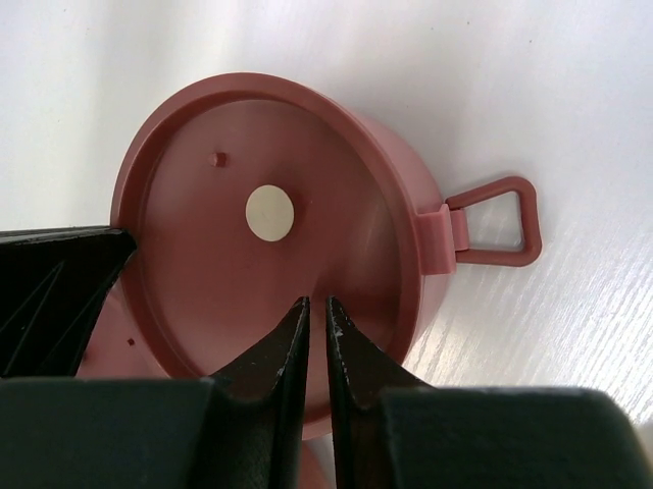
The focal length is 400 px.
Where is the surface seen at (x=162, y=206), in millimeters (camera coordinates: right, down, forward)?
(-74, -19, 180)

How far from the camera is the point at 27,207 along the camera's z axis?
0.33 metres

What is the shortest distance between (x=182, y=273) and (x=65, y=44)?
0.23 meters

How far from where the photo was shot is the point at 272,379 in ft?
0.25

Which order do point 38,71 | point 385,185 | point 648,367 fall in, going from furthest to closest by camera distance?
1. point 38,71
2. point 648,367
3. point 385,185

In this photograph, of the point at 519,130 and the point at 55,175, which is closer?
the point at 519,130

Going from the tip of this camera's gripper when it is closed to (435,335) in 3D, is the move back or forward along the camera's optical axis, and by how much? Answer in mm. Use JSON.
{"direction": "forward", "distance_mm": 48}

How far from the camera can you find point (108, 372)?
0.31 meters

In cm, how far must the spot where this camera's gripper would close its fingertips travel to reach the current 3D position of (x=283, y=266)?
2.0

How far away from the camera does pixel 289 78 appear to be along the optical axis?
0.702 feet

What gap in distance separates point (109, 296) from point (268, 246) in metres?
0.20

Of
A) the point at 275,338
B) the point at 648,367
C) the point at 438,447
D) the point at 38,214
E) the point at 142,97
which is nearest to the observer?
the point at 438,447

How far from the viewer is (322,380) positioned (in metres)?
0.15

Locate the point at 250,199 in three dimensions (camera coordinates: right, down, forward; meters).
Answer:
(-0.029, -0.019, 0.153)

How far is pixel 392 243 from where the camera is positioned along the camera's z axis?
13.5 cm

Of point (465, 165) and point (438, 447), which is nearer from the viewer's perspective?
point (438, 447)

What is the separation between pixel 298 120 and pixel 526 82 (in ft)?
0.33

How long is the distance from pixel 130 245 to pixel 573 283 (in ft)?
0.65

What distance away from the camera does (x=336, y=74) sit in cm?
20.2

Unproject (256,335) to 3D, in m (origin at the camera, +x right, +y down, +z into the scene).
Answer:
(-0.029, 0.037, 0.166)

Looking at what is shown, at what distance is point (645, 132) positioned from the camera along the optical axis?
0.15m

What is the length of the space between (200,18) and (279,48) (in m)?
0.06

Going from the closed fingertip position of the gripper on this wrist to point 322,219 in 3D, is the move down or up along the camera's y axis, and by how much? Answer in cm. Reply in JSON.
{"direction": "up", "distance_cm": 3.0}

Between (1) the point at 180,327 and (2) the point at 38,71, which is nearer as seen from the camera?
(1) the point at 180,327

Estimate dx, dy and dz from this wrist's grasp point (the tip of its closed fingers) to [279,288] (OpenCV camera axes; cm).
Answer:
(-1.5, -0.4, 0.9)

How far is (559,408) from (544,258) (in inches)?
6.24

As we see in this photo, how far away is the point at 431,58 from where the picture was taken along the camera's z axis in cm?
18.2
